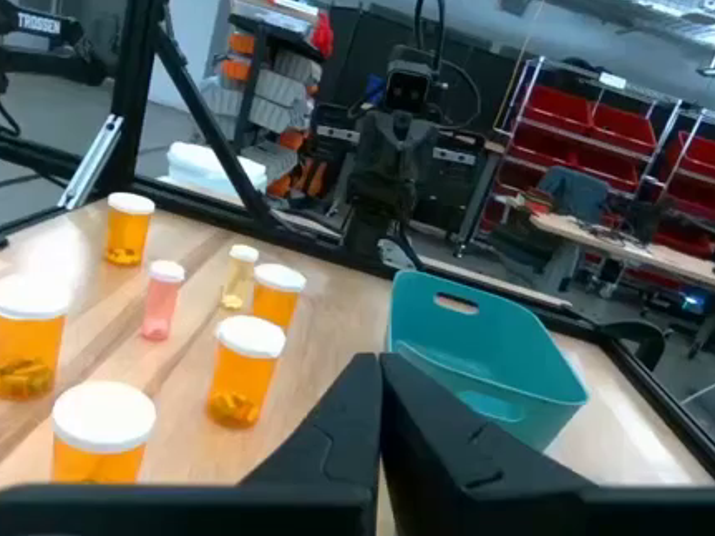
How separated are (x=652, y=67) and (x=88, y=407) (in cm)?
530.7

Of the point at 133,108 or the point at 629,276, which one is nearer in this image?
the point at 133,108

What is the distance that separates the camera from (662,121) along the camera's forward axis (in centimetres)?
411.5

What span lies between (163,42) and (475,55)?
366.4 cm

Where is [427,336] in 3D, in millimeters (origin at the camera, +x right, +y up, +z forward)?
(71, -71, 560)

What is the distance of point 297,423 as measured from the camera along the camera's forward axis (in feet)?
1.266

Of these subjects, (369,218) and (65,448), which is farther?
(369,218)

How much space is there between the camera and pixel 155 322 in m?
0.421

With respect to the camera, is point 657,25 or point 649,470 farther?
point 657,25

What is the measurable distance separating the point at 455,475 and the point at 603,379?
2.211 feet

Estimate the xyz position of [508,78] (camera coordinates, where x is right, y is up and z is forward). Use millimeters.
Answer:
(1075, 1356, 3948)

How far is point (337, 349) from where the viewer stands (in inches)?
20.30

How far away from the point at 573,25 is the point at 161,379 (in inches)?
199.65

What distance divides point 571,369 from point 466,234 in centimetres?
365.9

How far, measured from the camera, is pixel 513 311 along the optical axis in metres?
0.543

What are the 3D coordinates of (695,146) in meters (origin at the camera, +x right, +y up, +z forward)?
(2.347, 0.841, 3.886)

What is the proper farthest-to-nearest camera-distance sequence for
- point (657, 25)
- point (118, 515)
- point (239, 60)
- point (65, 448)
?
1. point (657, 25)
2. point (239, 60)
3. point (65, 448)
4. point (118, 515)

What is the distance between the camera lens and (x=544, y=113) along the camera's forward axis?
3.772 meters

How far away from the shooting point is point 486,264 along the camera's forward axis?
393.5cm

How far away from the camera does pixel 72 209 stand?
2.088 feet

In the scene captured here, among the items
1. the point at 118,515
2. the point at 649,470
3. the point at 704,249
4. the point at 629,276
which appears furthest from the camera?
the point at 629,276

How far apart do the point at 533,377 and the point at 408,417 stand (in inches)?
17.09

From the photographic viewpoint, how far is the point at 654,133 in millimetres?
3977
